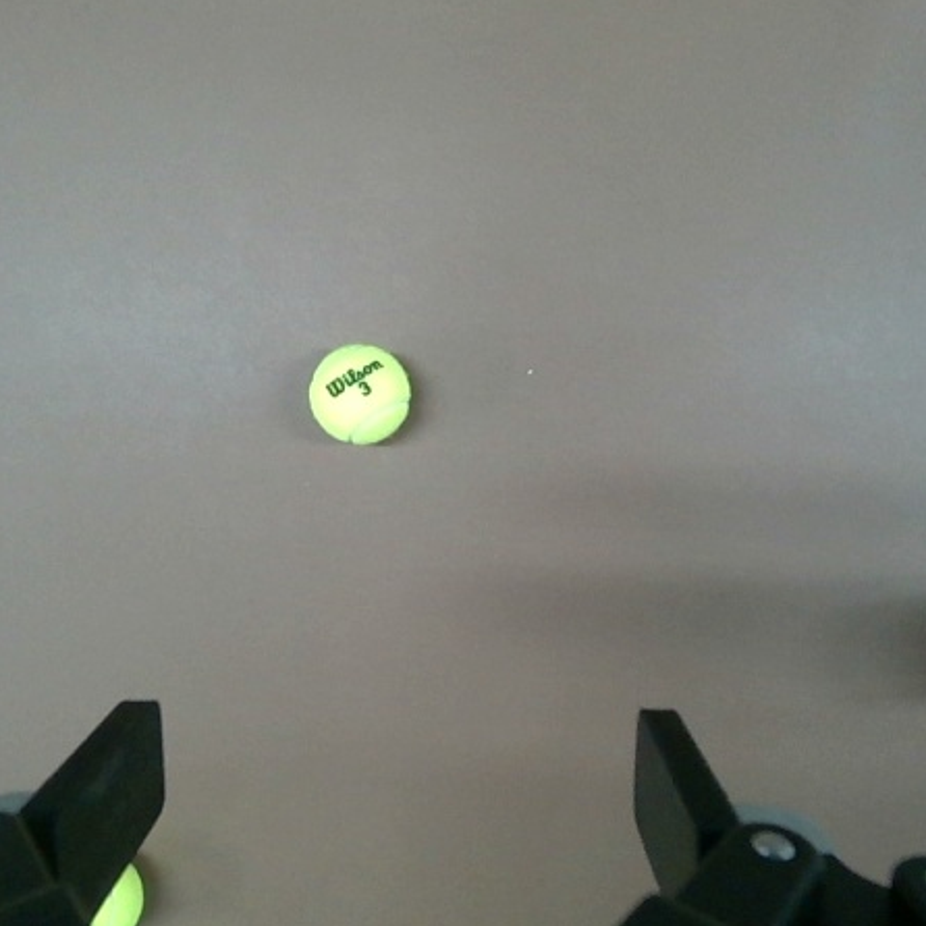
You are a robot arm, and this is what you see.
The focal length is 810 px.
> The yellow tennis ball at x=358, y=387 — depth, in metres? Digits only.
0.530
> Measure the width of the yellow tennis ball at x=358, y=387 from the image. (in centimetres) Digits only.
6.7
